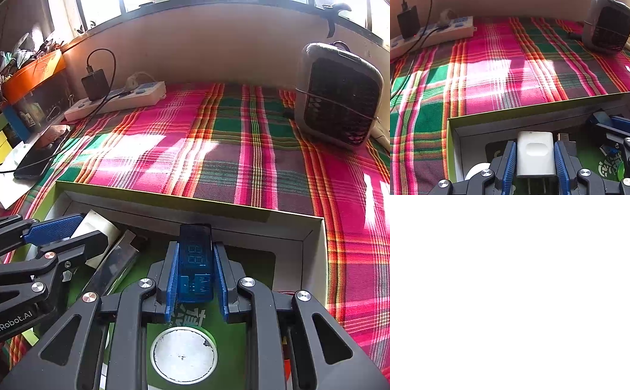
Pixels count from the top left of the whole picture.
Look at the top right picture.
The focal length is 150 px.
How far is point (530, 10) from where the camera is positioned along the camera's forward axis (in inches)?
14.73

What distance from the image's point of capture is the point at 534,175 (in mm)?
98

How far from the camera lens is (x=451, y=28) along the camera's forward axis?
0.264 meters

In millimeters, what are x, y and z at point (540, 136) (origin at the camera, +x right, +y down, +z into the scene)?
(26, 34, 118)

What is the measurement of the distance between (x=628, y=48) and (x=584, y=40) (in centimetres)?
21.4

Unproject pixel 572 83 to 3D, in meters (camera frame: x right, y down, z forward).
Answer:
(0.093, -0.023, 0.203)

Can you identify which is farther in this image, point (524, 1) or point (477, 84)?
point (524, 1)

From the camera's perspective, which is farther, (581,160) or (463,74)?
(463,74)

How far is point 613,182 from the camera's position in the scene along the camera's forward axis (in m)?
0.056

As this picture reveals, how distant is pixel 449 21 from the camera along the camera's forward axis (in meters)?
0.285

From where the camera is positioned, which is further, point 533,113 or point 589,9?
point 589,9

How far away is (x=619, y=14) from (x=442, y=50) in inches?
14.33

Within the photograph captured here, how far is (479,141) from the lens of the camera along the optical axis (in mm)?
139

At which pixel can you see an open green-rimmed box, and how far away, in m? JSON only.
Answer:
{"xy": [544, 110], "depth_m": 0.134}

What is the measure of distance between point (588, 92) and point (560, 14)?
0.325 meters

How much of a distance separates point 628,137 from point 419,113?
0.231 meters

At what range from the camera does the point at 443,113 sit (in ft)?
0.524

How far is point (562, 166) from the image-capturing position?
7.8 cm

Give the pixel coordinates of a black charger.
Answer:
[408,21]

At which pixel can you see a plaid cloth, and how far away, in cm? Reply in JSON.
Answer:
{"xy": [499, 70], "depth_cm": 21.1}

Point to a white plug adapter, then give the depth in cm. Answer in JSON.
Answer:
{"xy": [535, 154], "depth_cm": 10.8}

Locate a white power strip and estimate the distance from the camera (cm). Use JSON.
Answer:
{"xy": [426, 38], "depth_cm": 23.9}
